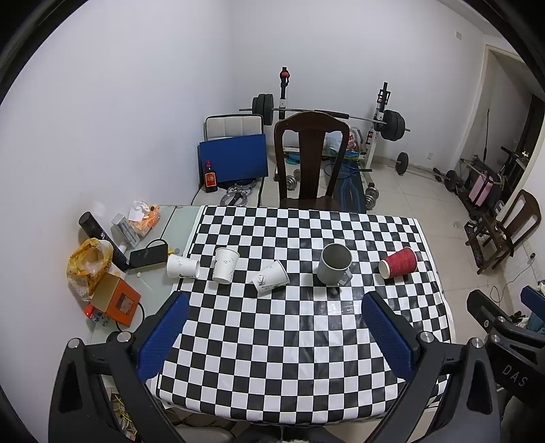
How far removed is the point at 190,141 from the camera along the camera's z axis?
43.81 inches

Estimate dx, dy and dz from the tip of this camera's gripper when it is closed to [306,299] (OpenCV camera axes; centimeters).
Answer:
(8.8, 15.8, 43.6)

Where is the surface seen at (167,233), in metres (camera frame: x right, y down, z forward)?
(-0.407, 0.009, 0.718)

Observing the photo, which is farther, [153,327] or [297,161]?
[297,161]

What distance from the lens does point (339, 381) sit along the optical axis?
16.14 inches

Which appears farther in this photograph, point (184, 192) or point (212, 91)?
point (212, 91)

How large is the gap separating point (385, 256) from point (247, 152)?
1055mm

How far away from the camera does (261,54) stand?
1.53 meters

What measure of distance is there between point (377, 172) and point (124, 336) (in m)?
2.72

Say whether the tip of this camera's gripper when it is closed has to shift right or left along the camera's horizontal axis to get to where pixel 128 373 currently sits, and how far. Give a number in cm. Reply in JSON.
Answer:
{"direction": "left", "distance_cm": 5.3}

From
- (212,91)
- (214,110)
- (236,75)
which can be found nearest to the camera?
(212,91)

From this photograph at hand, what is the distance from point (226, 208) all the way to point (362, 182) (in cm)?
174.4

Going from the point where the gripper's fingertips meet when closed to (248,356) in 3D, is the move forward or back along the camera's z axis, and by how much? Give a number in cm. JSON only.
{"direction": "forward", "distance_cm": 32.9}

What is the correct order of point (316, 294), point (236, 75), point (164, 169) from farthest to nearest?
point (236, 75) > point (164, 169) > point (316, 294)

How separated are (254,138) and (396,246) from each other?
1.06m

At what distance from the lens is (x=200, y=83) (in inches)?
40.38

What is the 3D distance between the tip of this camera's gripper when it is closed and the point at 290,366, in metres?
0.44

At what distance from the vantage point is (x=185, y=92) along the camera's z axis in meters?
0.90

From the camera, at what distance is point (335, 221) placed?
75.5cm

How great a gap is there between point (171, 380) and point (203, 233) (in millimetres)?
497

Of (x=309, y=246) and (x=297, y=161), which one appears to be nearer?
(x=309, y=246)

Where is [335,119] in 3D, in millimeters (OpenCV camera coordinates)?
(331, -616, 1005)

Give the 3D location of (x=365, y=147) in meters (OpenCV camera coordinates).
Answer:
(1.044, -0.963, 2.125)

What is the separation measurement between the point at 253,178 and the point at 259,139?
0.27m

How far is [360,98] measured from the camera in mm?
1829

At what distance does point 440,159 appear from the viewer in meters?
2.22

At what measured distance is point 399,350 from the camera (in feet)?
0.23
